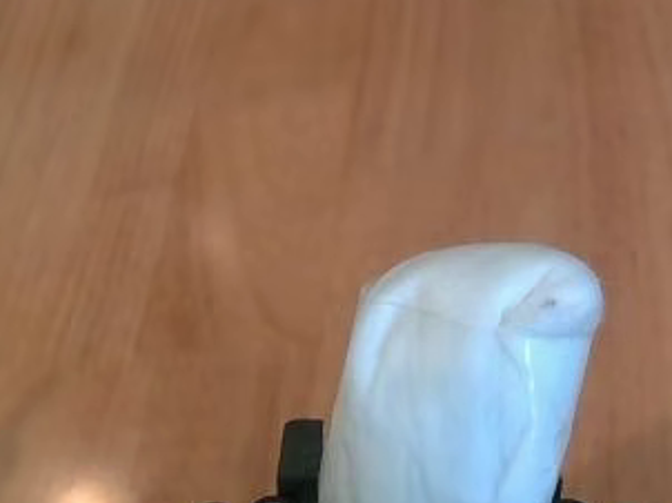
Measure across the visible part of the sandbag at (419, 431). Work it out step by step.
Real size: about 3.8 cm
Opposite edges: (332, 411), (564, 465)
Apparent size = sqrt((564 - 332)^2 + (465 - 411)^2) = 238 px
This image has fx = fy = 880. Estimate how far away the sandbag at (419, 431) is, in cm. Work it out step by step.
Depth = focal length * real size / apparent size = 880 * 3.8 / 238 = 14.1 cm
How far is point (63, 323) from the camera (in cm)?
33.6
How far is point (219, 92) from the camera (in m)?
0.366
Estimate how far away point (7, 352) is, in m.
0.342
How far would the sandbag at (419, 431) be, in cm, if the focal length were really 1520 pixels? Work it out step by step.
Depth = focal length * real size / apparent size = 1520 * 3.8 / 238 = 24.3 cm
